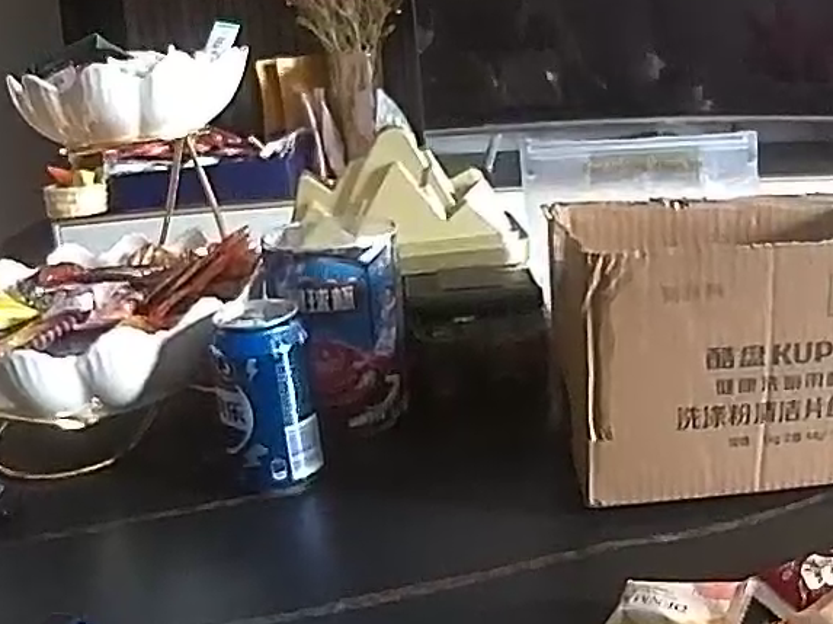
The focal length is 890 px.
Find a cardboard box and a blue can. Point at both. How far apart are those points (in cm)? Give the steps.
Cardboard box: pixel (730, 346), depth ≈ 46.6 cm
Blue can: pixel (262, 341), depth ≈ 50.8 cm
Difference in the image plane ≈ 26.0 cm
Depth difference = 50.8 − 46.6 = 4.2 cm
Distance = √(difference in the image plane² + depth difference²) = √(26.0² + 4.2²) = 26.3 cm
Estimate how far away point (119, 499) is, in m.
0.546
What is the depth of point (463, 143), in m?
1.844
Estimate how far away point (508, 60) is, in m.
1.782
